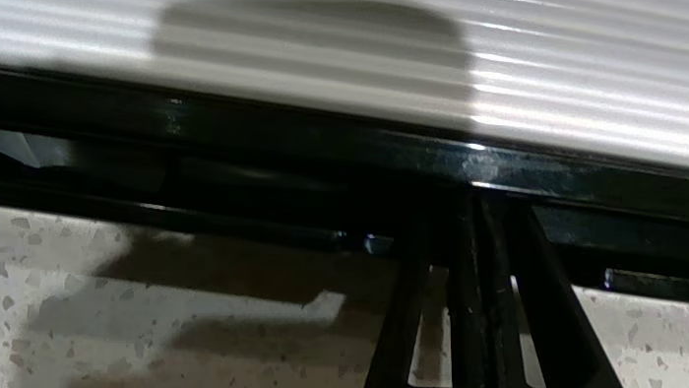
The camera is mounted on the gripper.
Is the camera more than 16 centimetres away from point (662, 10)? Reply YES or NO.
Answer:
NO
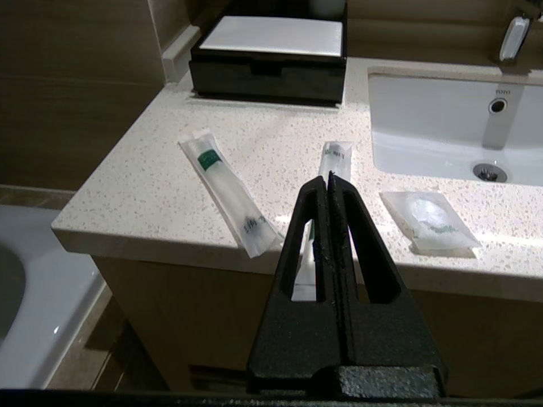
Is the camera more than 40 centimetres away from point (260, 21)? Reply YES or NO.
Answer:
YES
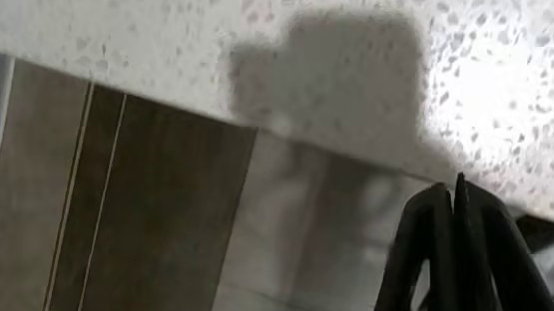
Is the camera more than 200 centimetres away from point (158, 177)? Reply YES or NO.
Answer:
NO
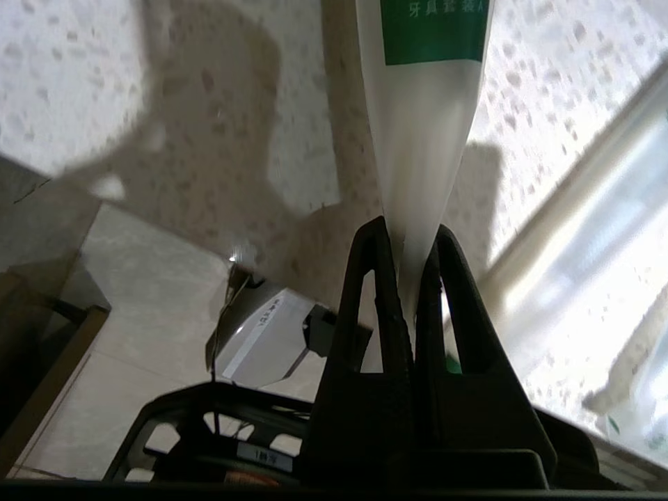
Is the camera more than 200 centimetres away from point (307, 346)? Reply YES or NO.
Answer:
NO
